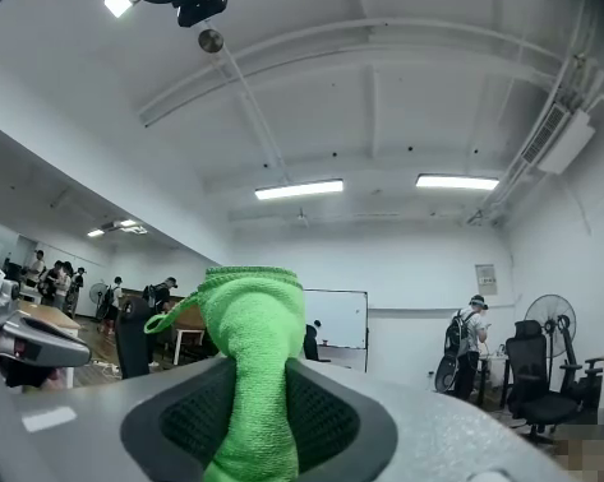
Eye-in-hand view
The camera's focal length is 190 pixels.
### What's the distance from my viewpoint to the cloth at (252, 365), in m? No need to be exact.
0.08 metres.

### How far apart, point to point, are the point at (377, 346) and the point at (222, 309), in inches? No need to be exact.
137 inches.

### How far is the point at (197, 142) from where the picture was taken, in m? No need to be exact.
2.40 metres.

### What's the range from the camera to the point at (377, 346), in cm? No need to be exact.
287 centimetres.

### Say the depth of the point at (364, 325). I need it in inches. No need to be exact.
110 inches.

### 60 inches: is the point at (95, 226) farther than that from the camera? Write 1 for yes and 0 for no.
1

